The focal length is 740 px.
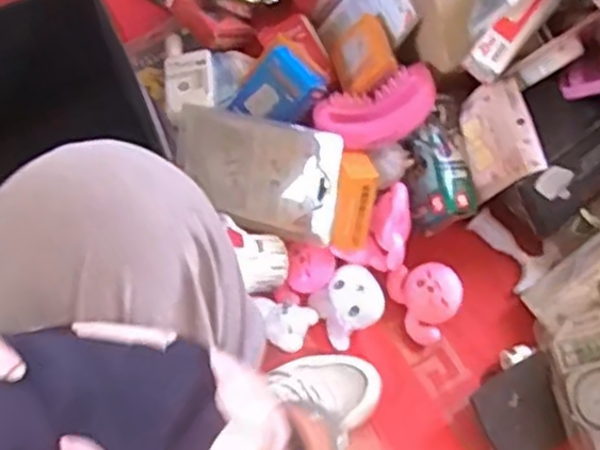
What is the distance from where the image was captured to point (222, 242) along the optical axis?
1.562ft

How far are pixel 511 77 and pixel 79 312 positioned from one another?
1.805 feet

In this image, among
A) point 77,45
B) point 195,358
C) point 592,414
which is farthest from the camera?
point 77,45

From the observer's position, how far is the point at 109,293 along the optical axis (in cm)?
37.7

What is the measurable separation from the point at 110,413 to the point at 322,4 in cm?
72.0

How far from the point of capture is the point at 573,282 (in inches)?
31.47

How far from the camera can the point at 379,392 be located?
79.5 cm

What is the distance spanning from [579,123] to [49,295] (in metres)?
0.575

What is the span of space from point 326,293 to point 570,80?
1.105 feet

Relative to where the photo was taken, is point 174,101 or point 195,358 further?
point 174,101

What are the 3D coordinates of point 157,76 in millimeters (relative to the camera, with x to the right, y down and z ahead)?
(-182, -189, 949)

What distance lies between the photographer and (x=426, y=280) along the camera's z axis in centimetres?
81.2

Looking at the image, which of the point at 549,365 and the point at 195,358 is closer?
the point at 195,358

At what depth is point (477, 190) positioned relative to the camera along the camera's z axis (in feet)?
2.627

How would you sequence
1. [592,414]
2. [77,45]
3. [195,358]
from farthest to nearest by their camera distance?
[77,45] → [592,414] → [195,358]

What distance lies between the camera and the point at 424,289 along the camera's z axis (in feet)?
2.673

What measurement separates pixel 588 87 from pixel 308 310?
0.368m

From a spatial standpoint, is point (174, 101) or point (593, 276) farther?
point (174, 101)

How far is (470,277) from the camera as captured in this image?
2.875ft

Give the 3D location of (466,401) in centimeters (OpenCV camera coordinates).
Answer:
(17.9, 19.0, 80.0)

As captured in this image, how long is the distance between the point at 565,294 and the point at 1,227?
0.610 meters

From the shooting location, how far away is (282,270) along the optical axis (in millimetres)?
823

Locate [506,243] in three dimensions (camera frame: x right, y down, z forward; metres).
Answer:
(0.239, 0.022, 0.865)
